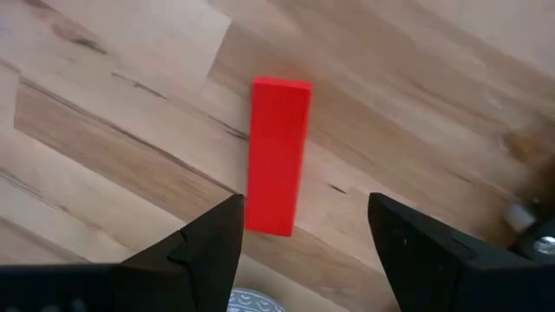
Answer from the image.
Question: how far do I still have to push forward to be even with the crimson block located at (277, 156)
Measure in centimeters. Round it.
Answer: 4 cm

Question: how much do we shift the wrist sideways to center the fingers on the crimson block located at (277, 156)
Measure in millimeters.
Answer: Left: 13 mm

